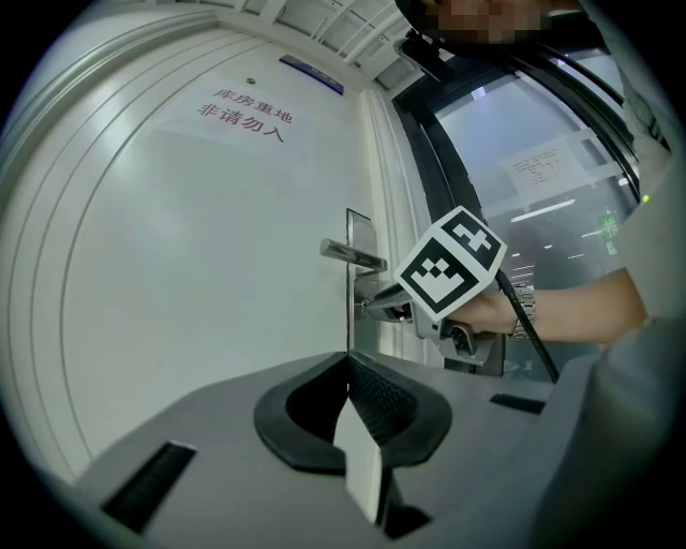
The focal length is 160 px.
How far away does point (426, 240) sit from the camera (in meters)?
0.121

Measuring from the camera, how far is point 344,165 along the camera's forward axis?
0.347 metres

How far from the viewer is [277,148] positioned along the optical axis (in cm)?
24.4

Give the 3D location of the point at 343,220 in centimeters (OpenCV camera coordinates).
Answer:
(0.1, -10.5, 31.2)

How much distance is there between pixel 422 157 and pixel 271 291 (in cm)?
84.8

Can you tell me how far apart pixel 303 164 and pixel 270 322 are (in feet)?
0.946

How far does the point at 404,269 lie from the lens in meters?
0.146

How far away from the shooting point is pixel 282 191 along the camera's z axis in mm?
241

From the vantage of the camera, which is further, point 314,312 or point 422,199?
point 422,199

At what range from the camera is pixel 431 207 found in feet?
1.846

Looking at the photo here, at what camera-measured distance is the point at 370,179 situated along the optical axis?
39.7 centimetres

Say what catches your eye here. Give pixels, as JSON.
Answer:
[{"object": "black cable", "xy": [533, 335]}]

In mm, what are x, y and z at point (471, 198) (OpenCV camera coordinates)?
(525, -306, 528)

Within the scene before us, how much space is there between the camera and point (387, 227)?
1.153 ft

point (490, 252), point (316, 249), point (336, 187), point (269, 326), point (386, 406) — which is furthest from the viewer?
point (336, 187)

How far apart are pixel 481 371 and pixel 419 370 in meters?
0.637

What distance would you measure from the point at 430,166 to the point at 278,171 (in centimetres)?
68.5

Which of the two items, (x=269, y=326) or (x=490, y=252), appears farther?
(x=269, y=326)
